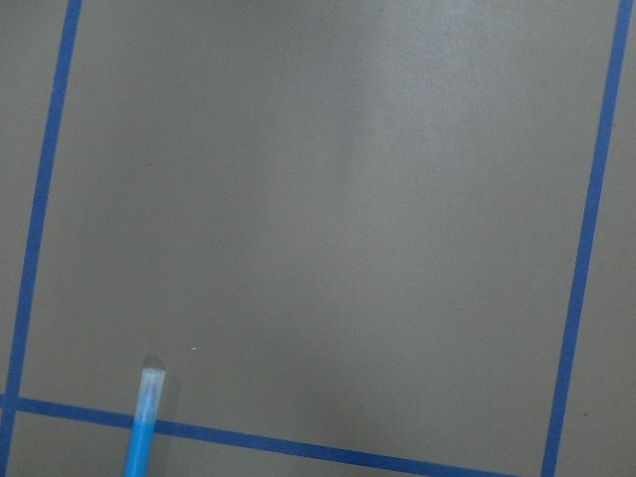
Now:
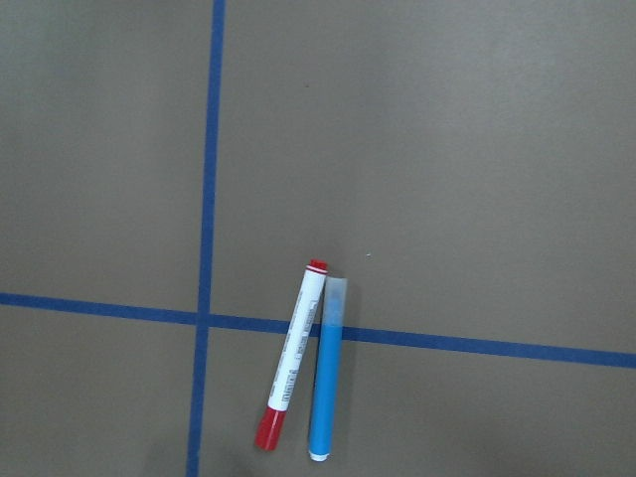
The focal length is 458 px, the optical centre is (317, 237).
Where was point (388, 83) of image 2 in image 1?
[229, 177]
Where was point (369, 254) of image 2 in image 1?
[192, 349]
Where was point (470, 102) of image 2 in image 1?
[307, 208]
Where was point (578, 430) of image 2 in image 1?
out of view
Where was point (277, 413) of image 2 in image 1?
out of view
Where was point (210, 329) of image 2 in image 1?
[17, 413]
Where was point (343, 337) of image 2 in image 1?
[156, 432]
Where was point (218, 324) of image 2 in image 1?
[26, 409]
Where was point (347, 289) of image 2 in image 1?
[164, 384]
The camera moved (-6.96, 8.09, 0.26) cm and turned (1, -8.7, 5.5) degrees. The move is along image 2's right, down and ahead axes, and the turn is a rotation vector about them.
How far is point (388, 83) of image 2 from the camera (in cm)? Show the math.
Same point in image 1: (229, 177)
Lens distortion: small
With the camera's turn undone = (229, 177) rotated by (-1, 8.7, -5.5) degrees = (295, 191)
Shift in y = 191 - 83 = 108 px
Pixels from centre = 191 - 237 = -46 px
Depth = (focal length × move down - pixels from centre × move ahead) / shift = (458 × 8.09 - (-46) × 0.26) / 108 = (3705.22 - (-11.96)) / 108 = 3717.18 / 108 = 34.4 cm
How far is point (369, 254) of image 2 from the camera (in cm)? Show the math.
Same point in image 1: (192, 349)
Lens distortion: small
With the camera's turn undone = (192, 349) rotated by (-1, 8.7, -5.5) degrees = (275, 362)
Shift in y = 362 - 254 = 108 px
Pixels from centre = 362 - 237 = 125 px
Depth = (focal length × move down - pixels from centre × move ahead) / shift = (458 × 8.09 - 125 × 0.26) / 108 = (3705.22 - 32.5) / 108 = 3672.72 / 108 = 34.0 cm
